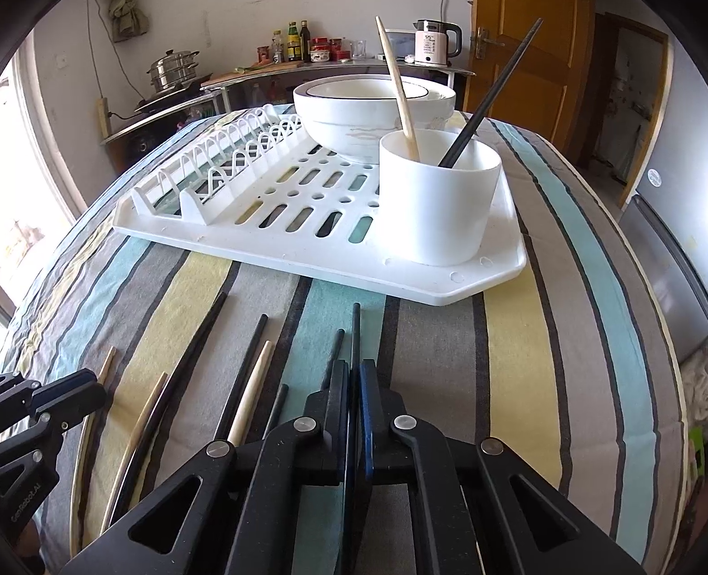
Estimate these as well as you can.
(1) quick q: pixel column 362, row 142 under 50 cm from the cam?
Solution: Yes.
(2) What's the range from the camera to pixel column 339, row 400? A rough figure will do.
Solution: Roughly 9 cm.
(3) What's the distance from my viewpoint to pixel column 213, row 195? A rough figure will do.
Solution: Roughly 19 cm.
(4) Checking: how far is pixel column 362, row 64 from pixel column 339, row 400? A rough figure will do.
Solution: Roughly 129 cm.
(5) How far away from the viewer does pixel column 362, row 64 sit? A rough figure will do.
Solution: Roughly 91 cm.
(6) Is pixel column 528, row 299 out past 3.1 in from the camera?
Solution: Yes.
